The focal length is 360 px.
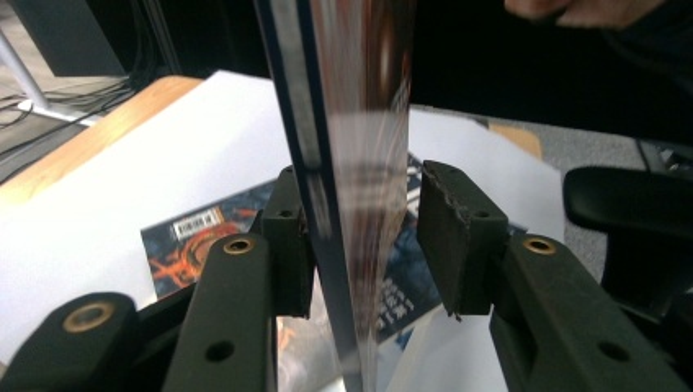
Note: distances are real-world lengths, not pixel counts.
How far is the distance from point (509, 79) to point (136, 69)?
5.380 ft

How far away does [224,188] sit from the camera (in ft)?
1.219

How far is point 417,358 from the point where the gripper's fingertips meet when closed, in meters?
0.171

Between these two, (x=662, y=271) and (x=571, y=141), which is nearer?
(x=662, y=271)

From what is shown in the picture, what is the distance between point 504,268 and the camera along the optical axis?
73 mm

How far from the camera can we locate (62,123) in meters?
1.649

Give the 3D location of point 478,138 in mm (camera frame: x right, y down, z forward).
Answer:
(163, -71, 436)

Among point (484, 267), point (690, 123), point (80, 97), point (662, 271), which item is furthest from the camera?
point (80, 97)

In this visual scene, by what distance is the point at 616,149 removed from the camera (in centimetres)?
151.3

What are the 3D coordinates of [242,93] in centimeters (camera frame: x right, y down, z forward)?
(-15.1, -14.9, 51.8)

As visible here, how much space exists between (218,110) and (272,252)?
0.459 metres

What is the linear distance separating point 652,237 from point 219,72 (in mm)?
593

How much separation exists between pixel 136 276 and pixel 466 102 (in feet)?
3.817

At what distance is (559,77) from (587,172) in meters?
0.865

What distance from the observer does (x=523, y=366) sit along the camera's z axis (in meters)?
0.063

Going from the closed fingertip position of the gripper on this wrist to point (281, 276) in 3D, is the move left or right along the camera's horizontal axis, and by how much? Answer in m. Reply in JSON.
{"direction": "left", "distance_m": 0.025}

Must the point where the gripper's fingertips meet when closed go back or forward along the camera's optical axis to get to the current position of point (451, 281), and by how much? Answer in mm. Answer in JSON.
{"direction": "back", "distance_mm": 23}

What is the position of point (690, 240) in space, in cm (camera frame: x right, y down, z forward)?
(30.8, 4.1, 31.5)

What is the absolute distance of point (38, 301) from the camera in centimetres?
27.9

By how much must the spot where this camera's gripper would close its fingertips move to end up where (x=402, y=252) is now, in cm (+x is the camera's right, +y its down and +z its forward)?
(3.5, 4.3, 16.8)

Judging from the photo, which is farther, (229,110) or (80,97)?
(80,97)

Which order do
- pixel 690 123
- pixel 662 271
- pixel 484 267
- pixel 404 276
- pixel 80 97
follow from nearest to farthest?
1. pixel 484 267
2. pixel 404 276
3. pixel 662 271
4. pixel 690 123
5. pixel 80 97

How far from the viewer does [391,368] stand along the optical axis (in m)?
0.227

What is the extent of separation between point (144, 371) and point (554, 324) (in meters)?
0.066

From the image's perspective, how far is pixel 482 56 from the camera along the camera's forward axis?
1.099 metres

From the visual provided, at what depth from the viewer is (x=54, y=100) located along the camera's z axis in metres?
1.774

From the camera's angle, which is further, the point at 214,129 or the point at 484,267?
the point at 214,129
